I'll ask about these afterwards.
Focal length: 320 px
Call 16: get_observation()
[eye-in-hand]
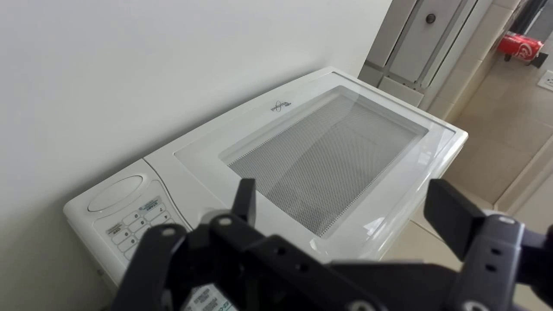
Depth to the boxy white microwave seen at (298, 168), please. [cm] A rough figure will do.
44 centimetres, roughly.
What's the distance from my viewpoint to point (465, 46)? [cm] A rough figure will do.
The depth is 130 centimetres.
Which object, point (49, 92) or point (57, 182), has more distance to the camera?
Point (57, 182), it's more distant.
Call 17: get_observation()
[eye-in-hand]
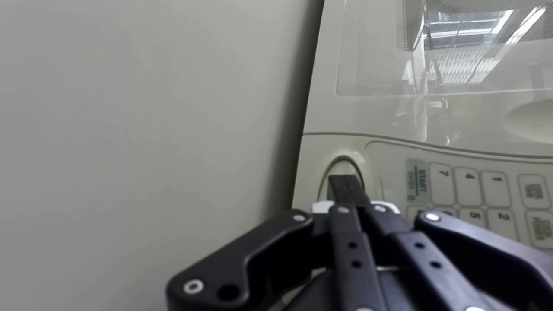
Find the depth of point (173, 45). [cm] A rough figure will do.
Roughly 11 centimetres.
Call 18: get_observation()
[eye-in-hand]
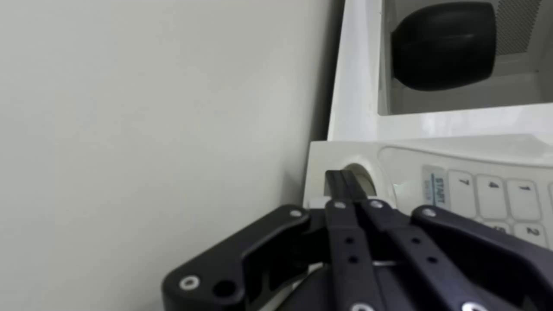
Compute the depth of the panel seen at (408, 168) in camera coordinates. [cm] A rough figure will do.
Close to 18 centimetres.
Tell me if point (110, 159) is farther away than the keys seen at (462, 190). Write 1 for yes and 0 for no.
0
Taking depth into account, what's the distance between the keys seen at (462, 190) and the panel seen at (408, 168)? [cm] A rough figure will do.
Around 3 centimetres, point to point.
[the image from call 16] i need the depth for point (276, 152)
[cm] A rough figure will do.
Close to 46 centimetres.
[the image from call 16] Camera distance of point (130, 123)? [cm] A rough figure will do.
Point (130, 123) sits about 38 centimetres away.
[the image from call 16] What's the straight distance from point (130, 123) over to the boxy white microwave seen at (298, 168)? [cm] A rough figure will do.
~22 centimetres
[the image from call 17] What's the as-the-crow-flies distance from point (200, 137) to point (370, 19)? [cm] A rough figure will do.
It's about 19 centimetres.
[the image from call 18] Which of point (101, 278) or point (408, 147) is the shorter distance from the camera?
Point (101, 278).
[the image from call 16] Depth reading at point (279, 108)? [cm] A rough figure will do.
50 centimetres from the camera.
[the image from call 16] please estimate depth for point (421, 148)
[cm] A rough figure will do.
48 centimetres from the camera.
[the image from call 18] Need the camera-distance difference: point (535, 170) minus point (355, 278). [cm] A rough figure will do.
I'd say 8 centimetres.
